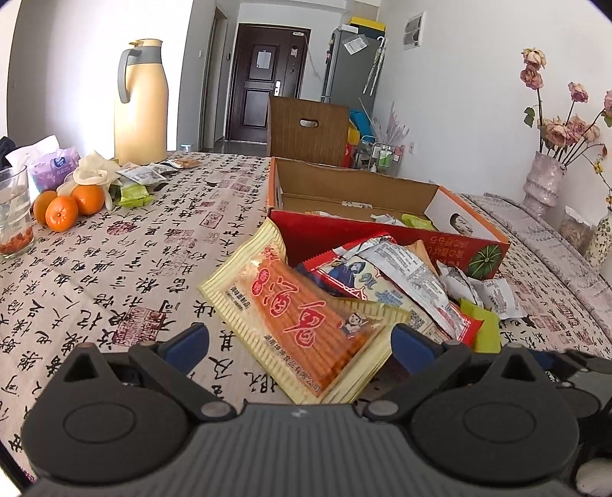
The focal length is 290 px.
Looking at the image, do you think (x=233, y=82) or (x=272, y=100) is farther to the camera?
(x=233, y=82)

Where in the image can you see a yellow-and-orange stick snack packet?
(295, 306)

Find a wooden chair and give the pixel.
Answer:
(310,130)

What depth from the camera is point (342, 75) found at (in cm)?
261.7

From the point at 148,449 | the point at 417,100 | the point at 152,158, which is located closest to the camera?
the point at 148,449

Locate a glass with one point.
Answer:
(13,210)

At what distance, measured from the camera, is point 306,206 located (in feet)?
1.544

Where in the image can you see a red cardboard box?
[402, 237]

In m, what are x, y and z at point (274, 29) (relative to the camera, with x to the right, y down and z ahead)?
(-0.417, -3.659, 3.535)

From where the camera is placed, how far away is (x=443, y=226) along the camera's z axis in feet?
1.547

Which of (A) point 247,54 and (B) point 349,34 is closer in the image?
(B) point 349,34

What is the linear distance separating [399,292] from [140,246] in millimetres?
286

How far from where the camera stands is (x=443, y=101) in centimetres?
143.7

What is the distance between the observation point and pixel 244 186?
517mm

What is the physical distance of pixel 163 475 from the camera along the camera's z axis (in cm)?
3.5

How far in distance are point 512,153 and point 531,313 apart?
966 millimetres

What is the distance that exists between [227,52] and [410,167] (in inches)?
133.44

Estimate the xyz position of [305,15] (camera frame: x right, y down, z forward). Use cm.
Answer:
(8.2, -384.4, 337.0)

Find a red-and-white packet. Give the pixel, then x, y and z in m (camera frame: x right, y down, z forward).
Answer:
(386,275), at (0.067, 0.015, 0.215)

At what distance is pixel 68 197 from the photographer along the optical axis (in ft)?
0.985

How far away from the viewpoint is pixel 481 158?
3.666ft

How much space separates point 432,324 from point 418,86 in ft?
7.195

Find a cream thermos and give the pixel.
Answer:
(142,103)
